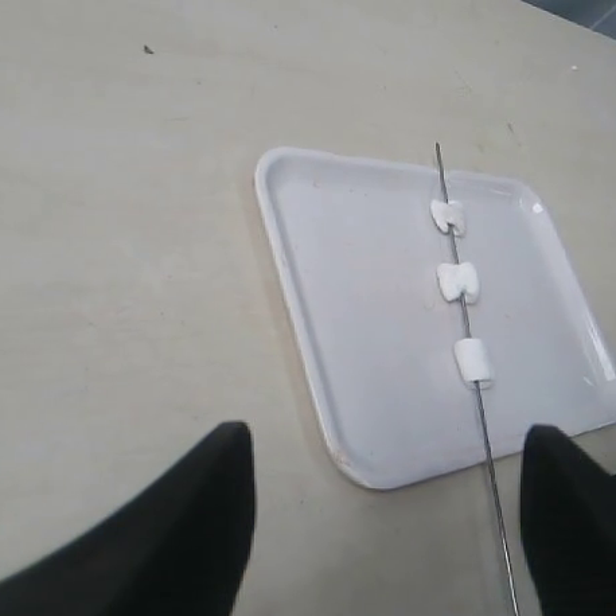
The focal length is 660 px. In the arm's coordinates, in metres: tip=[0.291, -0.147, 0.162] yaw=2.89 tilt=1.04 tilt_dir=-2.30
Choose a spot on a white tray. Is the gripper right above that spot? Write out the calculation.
White tray: pixel (361, 310)
Where the gripper would land: (97, 568)
Offset right in the picture ≈ 0.112 m
Offset up in the picture ≈ 0.139 m
Picture right, in the arm's axes = (cos(yaw), sin(yaw)) = (cos(2.89), sin(2.89)) = (-0.969, 0.249)
Picture up, in the arm's axes = (-sin(yaw), cos(yaw)) = (-0.249, -0.969)
Move = offset right * picture right + offset up * picture up = 0.112 * (-0.969, 0.249) + 0.139 * (-0.249, -0.969) = (-0.143, -0.107) m
Target = tip + move = (0.291, -0.147) + (-0.143, -0.107) = (0.148, -0.254) m
Distance to move = sqrt((-0.143)^2 + (-0.107)^2) = 0.179 m
Lined up (within 0.02 m)? 0.179 >= 0.02, so no
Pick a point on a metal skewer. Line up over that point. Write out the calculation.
Metal skewer: pixel (495, 499)
Where the gripper would land: (97, 568)
Offset right in the picture ≈ 0.200 m
Offset up in the picture ≈ 0.049 m
Picture right, in the arm's axes = (cos(yaw), sin(yaw)) = (cos(2.89), sin(2.89)) = (-0.969, 0.249)
Picture up, in the arm's axes = (-sin(yaw), cos(yaw)) = (-0.249, -0.969)
Move = offset right * picture right + offset up * picture up = 0.200 * (-0.969, 0.249) + 0.049 * (-0.249, -0.969) = (-0.206, 0.002) m
Target = tip + move = (0.291, -0.147) + (-0.206, 0.002) = (0.085, -0.145) m
Distance to move = sqrt((-0.206)^2 + 0.002^2) = 0.206 m
Lined up before the move (within 0.02 m)? 0.206 >= 0.02, so no
